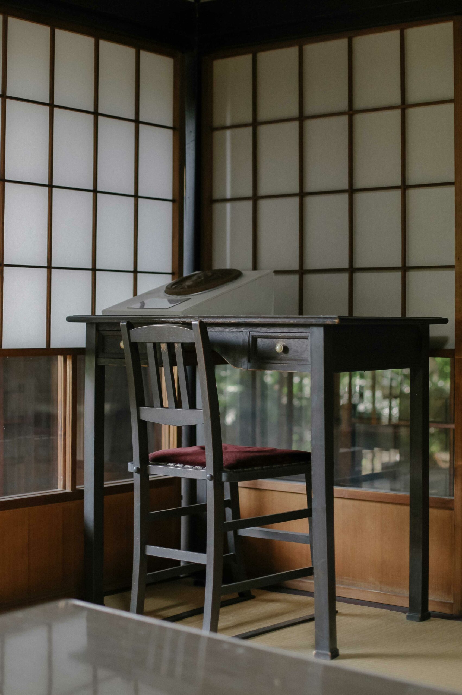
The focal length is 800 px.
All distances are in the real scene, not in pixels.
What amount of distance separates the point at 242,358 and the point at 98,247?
3.13ft

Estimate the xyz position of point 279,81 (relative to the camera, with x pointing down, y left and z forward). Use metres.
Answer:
(-1.09, -0.20, 3.25)

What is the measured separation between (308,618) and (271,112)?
197 centimetres

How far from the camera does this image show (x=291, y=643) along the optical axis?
2.46 m

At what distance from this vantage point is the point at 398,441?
117 inches

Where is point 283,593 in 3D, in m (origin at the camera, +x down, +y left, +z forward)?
(0.94, -0.20, 3.03)

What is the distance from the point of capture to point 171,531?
10.7 ft

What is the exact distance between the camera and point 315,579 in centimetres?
230

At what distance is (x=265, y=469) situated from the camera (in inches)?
95.6

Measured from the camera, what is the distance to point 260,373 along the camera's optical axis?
3.27m

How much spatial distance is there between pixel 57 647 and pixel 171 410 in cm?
163

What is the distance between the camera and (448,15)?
2.86m

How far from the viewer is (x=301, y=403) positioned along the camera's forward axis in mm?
3182

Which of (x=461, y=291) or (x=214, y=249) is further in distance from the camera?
(x=214, y=249)

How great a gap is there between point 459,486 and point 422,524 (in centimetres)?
20

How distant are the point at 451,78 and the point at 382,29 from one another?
1.11 ft

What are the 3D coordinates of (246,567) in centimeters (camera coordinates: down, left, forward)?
(88, -6, 319)

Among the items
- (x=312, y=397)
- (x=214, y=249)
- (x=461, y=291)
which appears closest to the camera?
(x=312, y=397)

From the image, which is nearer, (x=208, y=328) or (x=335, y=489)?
(x=208, y=328)

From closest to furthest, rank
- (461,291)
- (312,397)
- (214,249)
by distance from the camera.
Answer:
(312,397)
(461,291)
(214,249)

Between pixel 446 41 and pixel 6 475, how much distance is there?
2.21 meters

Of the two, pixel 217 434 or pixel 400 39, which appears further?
pixel 400 39

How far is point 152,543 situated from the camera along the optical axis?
3189 millimetres
